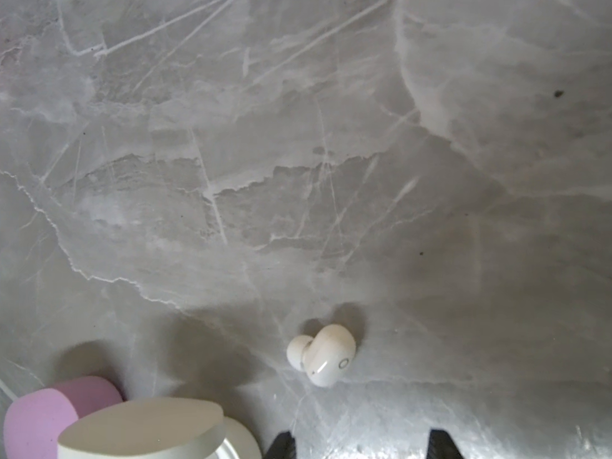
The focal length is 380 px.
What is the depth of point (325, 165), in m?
0.144
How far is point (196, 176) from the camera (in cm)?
16.7
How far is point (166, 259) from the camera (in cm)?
17.4
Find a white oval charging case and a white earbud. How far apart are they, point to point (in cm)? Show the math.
White oval charging case: at (154, 444), depth ≈ 12.1 cm
White earbud: at (321, 354), depth ≈ 13.0 cm
Difference across the image ≈ 5.8 cm
Depth difference = 13.0 - 12.1 = 0.9 cm
Straight-line distance = √(difference across the image² + depth difference²) = √(5.8² + 0.9²) = 5.9 cm
